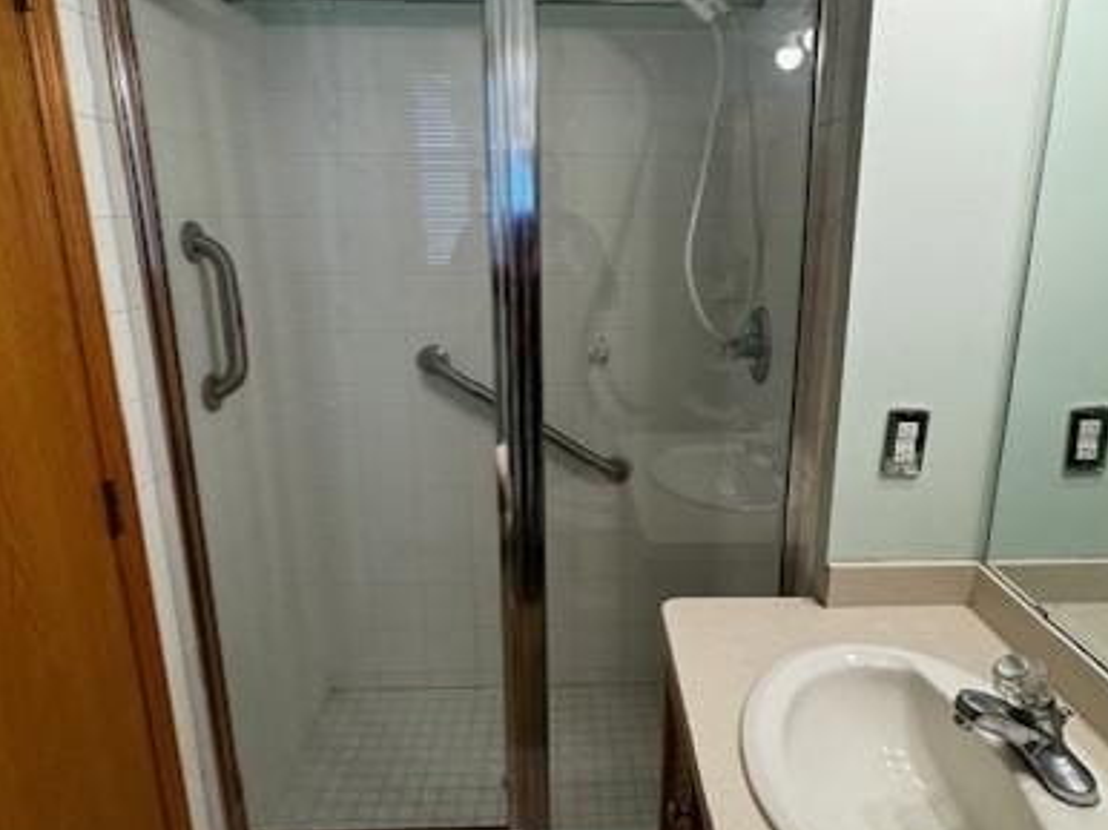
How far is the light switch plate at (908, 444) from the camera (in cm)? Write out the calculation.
Edge pixels: (909, 408), (900, 481)
True size ~ 12.8 cm
Size in the image = sqrt((909 - 900)**2 + (481 - 408)**2) = 74 px
Focal length ~ 710 px
Depth = focal length * true size / size in the image = 710 * 12.8 / 74 = 122.8 cm
